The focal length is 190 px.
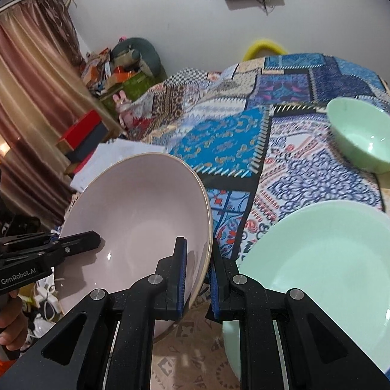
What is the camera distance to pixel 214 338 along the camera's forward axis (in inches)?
5.13

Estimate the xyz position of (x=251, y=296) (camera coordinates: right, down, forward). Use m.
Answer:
(0.024, 0.042, 0.066)

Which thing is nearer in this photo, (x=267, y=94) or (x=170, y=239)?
(x=170, y=239)

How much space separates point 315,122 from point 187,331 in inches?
13.08

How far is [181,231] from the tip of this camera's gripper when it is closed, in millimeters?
23

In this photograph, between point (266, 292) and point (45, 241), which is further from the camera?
point (45, 241)

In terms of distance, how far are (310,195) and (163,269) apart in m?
0.171

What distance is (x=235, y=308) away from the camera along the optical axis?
64 millimetres

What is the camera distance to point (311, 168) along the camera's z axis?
19.5 centimetres

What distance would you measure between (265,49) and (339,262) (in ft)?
4.865

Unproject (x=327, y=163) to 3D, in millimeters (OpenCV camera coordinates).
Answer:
(167, -41, 189)

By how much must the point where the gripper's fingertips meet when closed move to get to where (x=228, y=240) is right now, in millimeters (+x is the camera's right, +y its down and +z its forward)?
(37, 9, 68)

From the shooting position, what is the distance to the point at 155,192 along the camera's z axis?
0.163 m

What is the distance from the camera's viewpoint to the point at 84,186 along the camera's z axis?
2.140 feet

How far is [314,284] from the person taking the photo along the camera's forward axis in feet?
0.407

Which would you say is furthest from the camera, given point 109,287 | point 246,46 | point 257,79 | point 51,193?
point 51,193

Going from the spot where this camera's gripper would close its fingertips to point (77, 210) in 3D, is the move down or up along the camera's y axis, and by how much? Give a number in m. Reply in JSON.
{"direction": "up", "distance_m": 0.024}

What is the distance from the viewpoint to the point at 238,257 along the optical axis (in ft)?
0.592

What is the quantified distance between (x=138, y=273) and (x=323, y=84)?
26.08 inches

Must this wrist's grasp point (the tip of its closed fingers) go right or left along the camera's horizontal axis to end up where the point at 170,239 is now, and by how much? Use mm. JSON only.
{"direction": "left", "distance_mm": 21}

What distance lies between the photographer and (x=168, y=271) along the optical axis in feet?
0.282

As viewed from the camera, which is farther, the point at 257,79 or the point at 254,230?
the point at 257,79

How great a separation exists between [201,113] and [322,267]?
1.707 ft

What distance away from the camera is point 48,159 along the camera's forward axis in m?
1.136

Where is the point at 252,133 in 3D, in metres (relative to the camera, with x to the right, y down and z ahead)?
(0.098, -0.105, 0.292)

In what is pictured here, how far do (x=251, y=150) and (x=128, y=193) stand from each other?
0.628 feet

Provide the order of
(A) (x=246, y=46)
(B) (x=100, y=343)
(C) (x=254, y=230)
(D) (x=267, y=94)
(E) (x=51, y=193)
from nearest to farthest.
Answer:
(B) (x=100, y=343)
(C) (x=254, y=230)
(D) (x=267, y=94)
(A) (x=246, y=46)
(E) (x=51, y=193)
